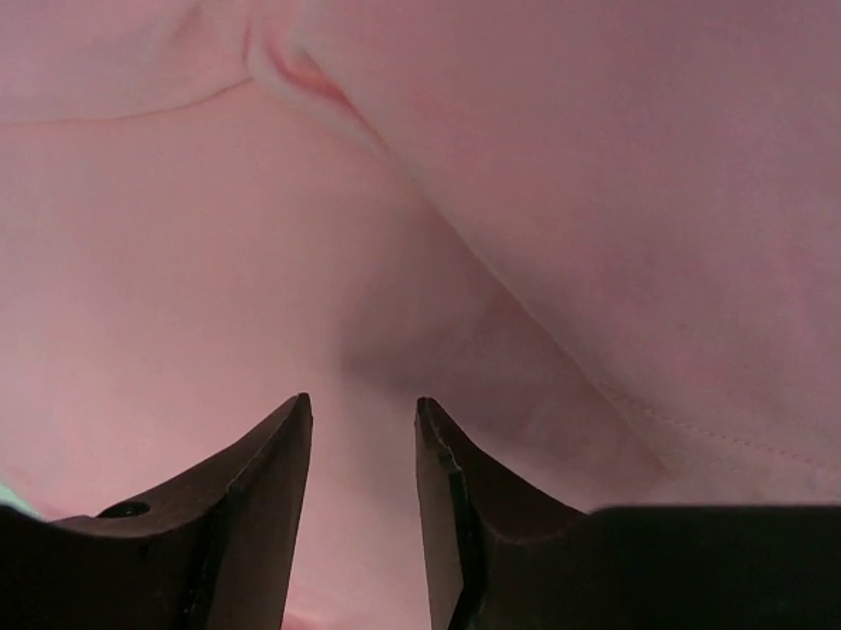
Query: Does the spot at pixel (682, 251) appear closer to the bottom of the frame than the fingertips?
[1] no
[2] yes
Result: 1
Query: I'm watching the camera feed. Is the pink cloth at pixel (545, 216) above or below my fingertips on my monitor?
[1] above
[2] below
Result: 1
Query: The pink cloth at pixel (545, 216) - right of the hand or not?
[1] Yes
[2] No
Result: 1
